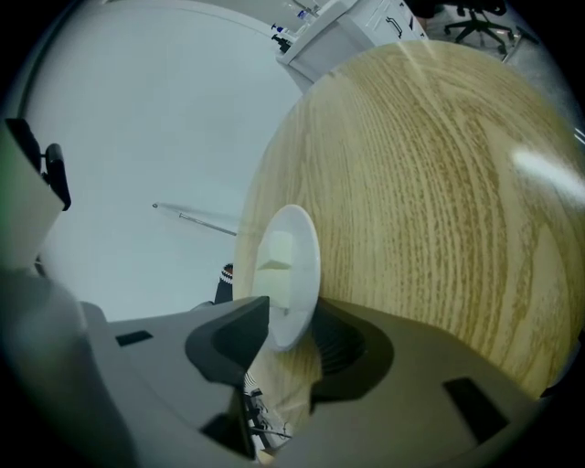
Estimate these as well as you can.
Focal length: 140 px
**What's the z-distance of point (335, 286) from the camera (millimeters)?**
About 96 mm.

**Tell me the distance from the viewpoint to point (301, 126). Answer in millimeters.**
About 201 mm.

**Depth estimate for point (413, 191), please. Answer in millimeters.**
About 58 mm.

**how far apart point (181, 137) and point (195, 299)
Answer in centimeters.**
About 113.2 cm.

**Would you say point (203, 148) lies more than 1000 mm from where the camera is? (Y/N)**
N.

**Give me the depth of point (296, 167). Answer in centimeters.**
About 18.1 cm.

